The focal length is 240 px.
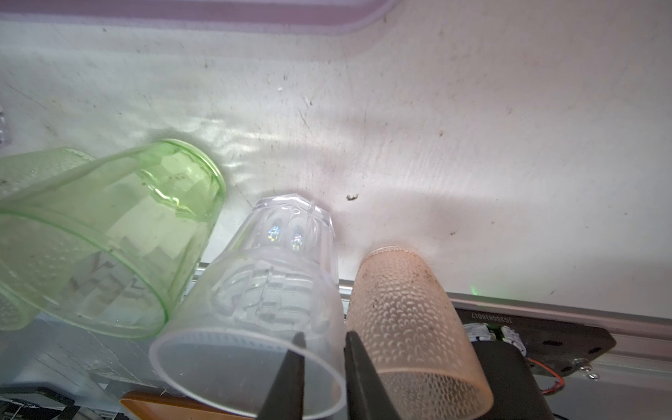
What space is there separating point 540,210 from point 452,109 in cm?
8.4

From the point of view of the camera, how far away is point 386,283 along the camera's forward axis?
5.58 inches

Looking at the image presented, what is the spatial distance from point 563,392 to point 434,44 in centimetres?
35.5

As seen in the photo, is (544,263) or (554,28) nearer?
(554,28)

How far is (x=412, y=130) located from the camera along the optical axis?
0.406 feet

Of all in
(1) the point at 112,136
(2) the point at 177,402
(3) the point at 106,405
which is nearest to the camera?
(1) the point at 112,136

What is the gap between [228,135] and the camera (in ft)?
0.43

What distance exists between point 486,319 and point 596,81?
14.3 cm

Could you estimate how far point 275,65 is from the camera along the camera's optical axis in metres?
0.11

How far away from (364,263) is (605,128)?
0.450ft

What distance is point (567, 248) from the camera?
0.16 metres

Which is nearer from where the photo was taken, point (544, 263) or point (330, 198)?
point (330, 198)

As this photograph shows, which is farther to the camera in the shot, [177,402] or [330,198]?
[177,402]

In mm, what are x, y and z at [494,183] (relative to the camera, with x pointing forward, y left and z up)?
(139, -88, 14)

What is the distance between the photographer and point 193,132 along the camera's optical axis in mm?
130

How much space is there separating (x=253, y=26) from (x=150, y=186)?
0.08 m

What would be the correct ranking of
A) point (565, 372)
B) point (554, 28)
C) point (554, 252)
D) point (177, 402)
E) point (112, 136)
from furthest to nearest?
1. point (177, 402)
2. point (565, 372)
3. point (554, 252)
4. point (112, 136)
5. point (554, 28)

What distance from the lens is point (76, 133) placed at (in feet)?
0.44

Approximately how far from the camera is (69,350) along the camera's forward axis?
0.32 meters

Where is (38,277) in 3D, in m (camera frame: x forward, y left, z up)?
(0.100, 0.136, -0.029)

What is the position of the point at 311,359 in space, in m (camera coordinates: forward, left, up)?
(0.086, 0.009, -0.051)

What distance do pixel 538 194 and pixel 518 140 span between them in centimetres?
3.7

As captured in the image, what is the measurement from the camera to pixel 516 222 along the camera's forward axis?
153mm
